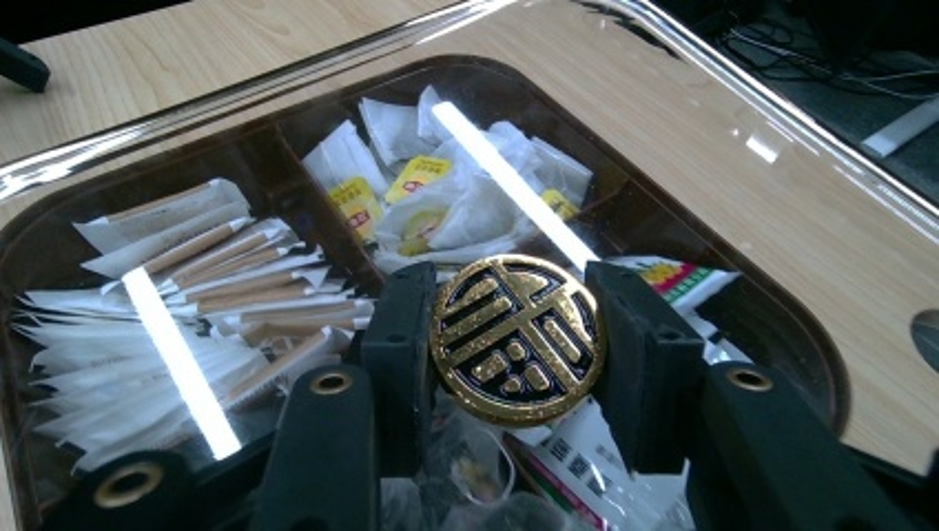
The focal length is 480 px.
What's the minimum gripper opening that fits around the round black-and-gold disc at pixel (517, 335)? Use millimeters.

About 33 mm.

